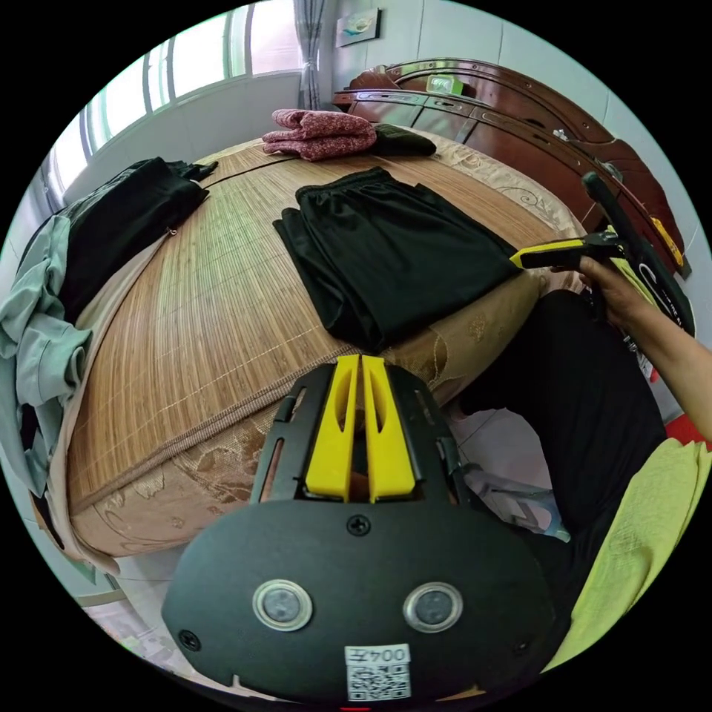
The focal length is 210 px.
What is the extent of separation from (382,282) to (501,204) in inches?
29.06

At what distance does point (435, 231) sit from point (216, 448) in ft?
1.636

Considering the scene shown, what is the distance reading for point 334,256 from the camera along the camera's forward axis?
30.0 cm

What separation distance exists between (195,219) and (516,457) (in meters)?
1.741

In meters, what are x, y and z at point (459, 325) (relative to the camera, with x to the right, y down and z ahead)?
(0.150, -0.058, 0.296)

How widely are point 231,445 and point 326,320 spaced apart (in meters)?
0.195

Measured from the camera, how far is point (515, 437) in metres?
0.939

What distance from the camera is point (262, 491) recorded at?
59 mm

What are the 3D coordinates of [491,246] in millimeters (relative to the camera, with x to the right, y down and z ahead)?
(269, -240, 343)

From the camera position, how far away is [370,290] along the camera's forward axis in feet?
0.908

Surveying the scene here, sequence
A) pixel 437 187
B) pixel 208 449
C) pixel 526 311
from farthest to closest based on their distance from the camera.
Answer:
1. pixel 437 187
2. pixel 526 311
3. pixel 208 449

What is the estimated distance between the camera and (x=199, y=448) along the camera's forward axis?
0.651ft

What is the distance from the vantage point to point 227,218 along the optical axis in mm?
417

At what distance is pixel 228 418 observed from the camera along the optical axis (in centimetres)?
21.1

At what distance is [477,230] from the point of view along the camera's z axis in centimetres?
37.9

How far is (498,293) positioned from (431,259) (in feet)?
0.456

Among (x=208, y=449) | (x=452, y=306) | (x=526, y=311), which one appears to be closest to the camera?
(x=208, y=449)

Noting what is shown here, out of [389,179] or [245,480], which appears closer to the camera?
[245,480]

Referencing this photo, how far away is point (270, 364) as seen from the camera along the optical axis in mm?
243

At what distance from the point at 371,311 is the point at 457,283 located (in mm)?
156

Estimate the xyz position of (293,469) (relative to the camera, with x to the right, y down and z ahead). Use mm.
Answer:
(-23, 36, 64)

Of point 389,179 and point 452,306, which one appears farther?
point 389,179
